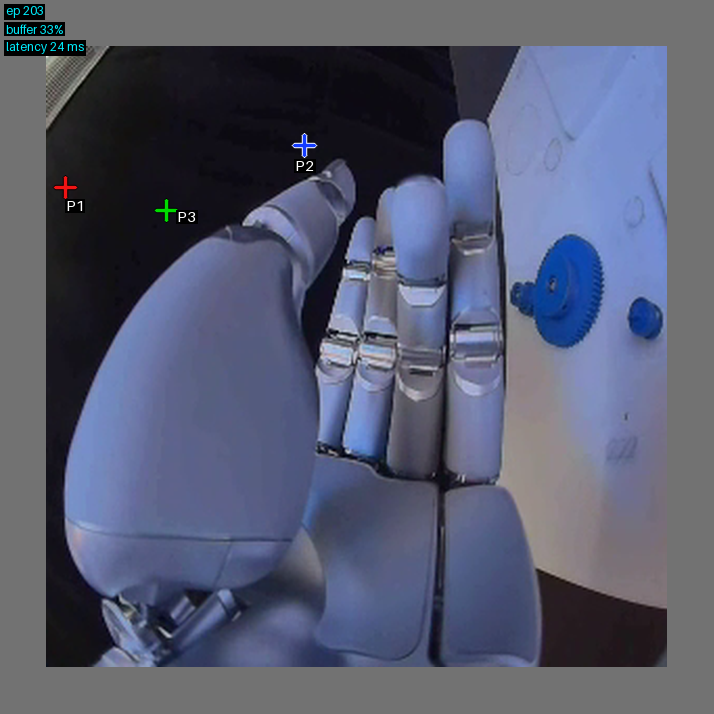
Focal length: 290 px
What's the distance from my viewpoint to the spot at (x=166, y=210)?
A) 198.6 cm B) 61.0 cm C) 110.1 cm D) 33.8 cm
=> B) 61.0 cm
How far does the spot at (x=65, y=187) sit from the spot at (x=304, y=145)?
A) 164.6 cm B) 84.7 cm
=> B) 84.7 cm
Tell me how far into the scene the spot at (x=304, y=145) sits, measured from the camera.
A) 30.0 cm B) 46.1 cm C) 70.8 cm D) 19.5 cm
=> C) 70.8 cm
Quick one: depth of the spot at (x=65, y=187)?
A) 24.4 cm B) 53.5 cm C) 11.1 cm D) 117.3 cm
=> B) 53.5 cm
